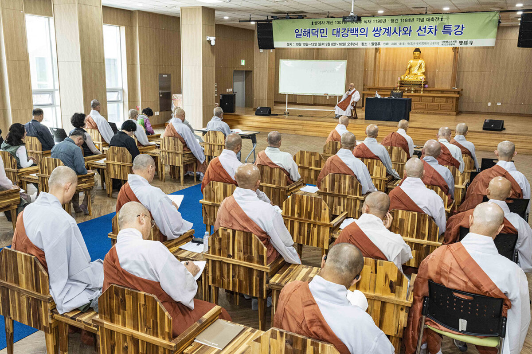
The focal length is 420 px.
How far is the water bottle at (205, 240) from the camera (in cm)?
327.5
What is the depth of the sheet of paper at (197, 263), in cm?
302.1
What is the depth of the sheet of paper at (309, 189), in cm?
514.5
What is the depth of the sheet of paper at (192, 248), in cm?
348.2
